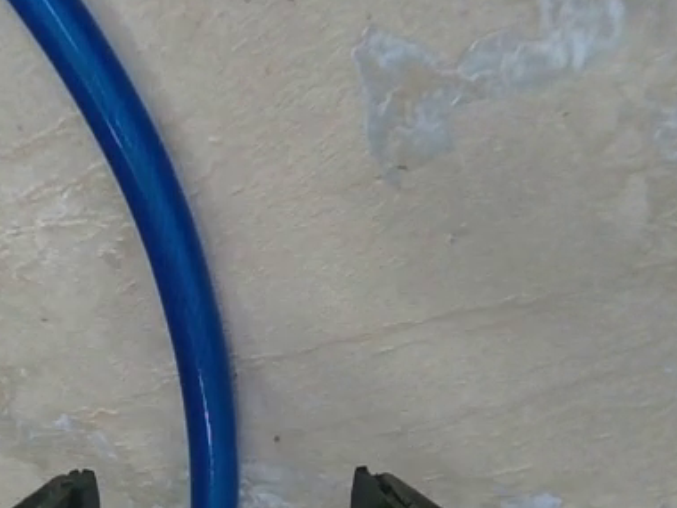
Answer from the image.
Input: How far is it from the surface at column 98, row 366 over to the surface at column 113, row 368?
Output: Looks like 0.3 centimeters.
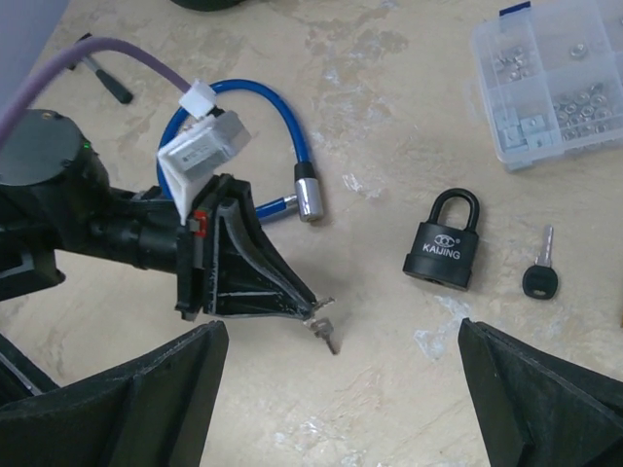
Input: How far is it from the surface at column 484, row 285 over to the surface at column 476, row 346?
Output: Looks like 24.6 centimeters.
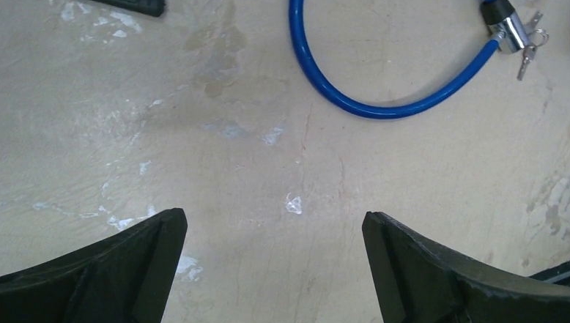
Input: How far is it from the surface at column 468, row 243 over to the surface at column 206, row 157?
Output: Looks like 32.8 centimeters.
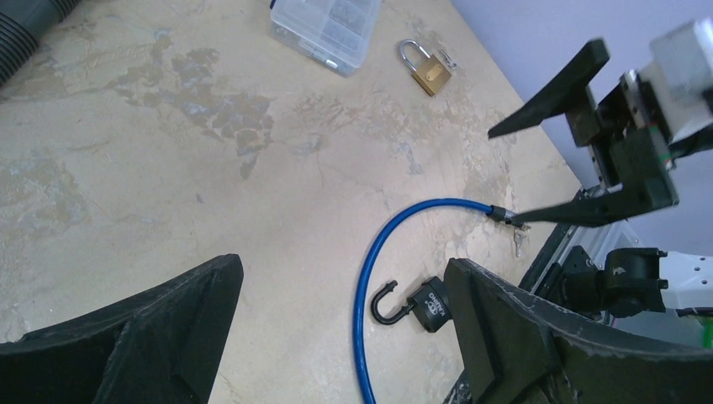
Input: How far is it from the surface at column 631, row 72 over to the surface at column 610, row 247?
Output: Looks like 56.3 centimeters.
